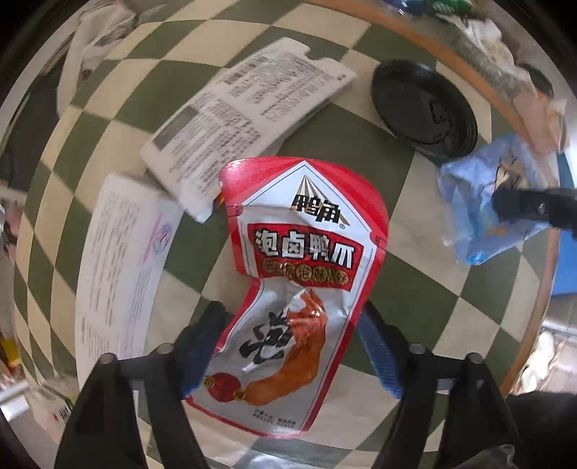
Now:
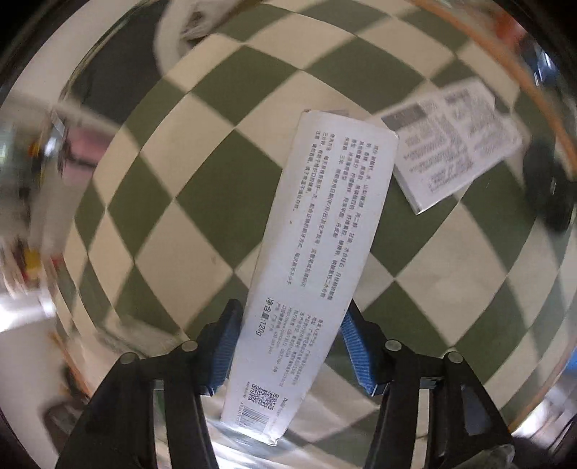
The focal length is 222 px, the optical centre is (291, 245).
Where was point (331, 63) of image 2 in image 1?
[134, 102]
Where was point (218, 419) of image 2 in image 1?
hidden
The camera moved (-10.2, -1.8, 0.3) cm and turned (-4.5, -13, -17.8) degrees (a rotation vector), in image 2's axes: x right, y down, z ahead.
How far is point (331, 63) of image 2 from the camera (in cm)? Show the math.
Same point in image 1: (134, 102)
Lens distortion: too large to triangulate
Estimated depth ≈ 14.6 cm
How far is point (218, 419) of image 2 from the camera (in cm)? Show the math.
Same point in image 1: hidden, so can't triangulate
Estimated depth ≈ 17.1 cm
